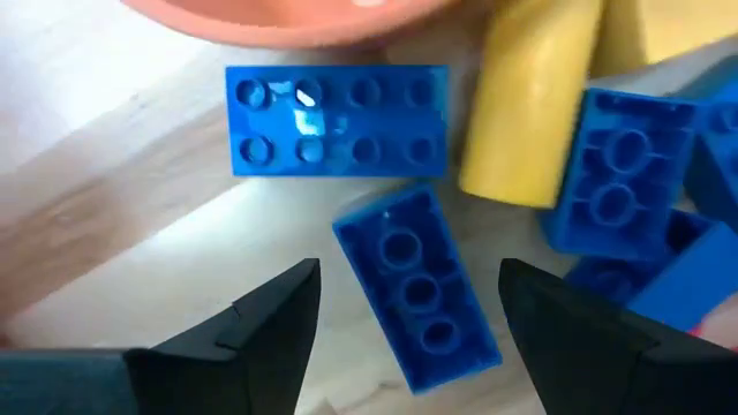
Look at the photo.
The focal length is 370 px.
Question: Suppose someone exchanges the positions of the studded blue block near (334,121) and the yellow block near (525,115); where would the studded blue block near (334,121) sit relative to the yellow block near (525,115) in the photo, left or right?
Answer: right

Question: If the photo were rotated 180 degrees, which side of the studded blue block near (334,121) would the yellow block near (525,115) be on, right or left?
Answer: left

